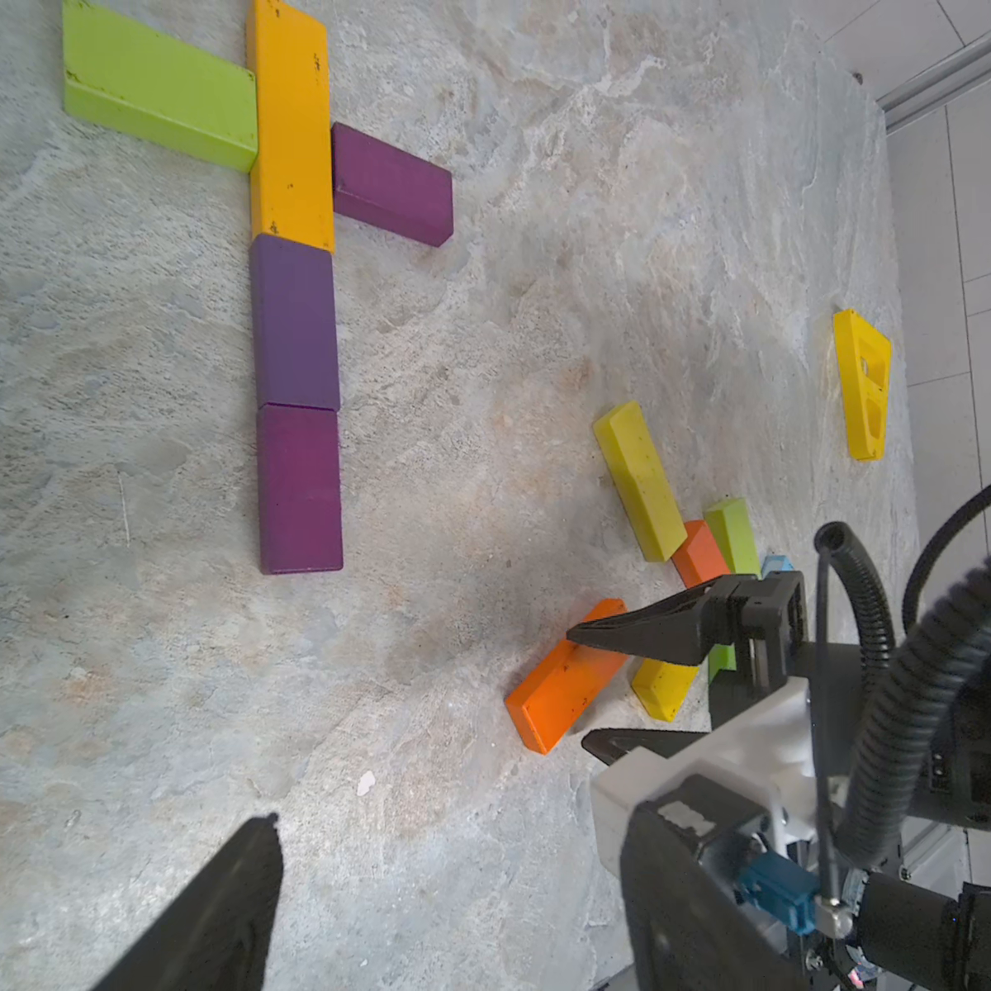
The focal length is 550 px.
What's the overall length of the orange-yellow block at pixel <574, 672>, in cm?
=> 5.6 cm
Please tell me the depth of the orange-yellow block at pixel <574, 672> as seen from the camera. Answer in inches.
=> 10.9 in
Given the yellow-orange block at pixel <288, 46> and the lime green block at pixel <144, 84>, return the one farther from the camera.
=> The yellow-orange block
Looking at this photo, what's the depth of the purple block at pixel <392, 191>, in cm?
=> 23.8 cm
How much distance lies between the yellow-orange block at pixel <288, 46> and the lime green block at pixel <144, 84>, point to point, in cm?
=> 6.1 cm
